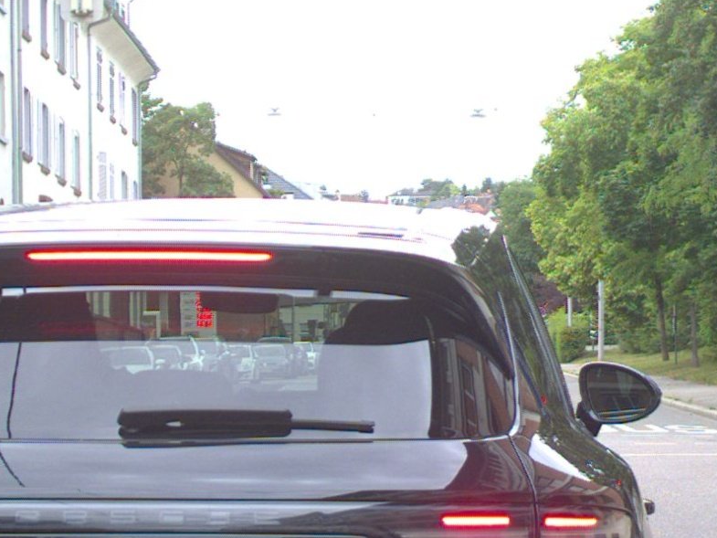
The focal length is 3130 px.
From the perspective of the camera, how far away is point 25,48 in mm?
74866

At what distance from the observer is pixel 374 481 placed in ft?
17.8

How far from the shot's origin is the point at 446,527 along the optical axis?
17.5ft

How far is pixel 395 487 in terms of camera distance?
17.6 feet

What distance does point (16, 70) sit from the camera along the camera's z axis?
241 feet

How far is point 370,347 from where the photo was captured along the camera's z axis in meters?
5.66

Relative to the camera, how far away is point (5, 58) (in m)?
72.0

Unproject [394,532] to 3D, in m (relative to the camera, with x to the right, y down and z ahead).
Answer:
(0.06, 0.44, 5.31)

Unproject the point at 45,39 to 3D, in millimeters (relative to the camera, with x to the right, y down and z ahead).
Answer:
(-7737, -5633, 77819)

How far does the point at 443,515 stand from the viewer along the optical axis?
5449mm

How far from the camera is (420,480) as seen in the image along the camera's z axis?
213 inches

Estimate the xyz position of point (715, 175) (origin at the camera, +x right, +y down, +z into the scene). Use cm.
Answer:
(708, -184, 6184)
